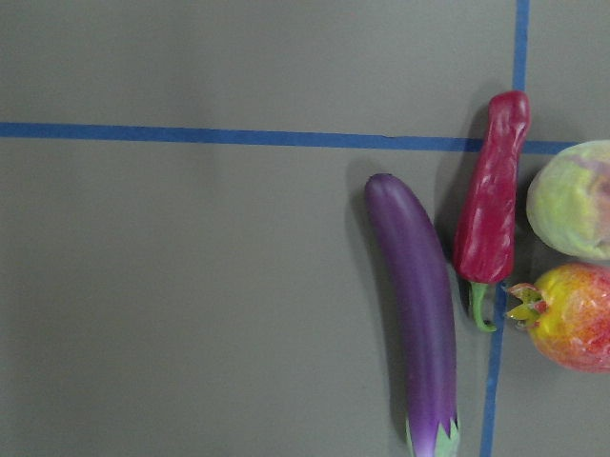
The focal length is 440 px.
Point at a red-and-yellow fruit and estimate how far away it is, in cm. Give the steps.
Location: (573, 313)
Edge pixels: (558, 267), (558, 364)
Size in pixels = 364 − 267 = 97 px
Physical size ≈ 6.7 cm
Depth = focal length × physical size / size in pixels = 440 × 6.7 / 97 = 30.4 cm
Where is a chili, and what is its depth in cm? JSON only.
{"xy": [490, 209], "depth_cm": 30.3}
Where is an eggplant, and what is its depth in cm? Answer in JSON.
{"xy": [420, 306], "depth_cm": 30.6}
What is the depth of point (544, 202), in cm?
30.0
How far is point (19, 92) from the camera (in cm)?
29.6
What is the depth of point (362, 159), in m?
0.326
